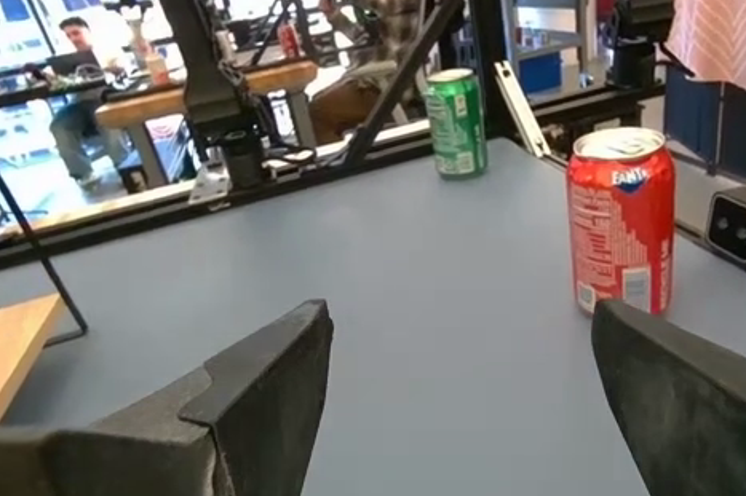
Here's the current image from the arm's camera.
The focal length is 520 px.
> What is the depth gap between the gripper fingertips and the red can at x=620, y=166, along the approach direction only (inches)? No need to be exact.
I'd say 8 in.
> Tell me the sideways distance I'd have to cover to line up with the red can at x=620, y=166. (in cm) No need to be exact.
Best guess: 11 cm to the right.
